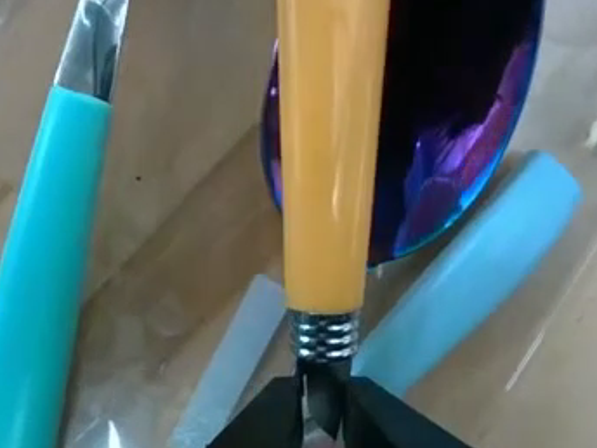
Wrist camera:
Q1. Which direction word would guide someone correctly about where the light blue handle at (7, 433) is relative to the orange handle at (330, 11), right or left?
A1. left

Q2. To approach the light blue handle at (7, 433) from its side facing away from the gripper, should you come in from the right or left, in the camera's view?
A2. left

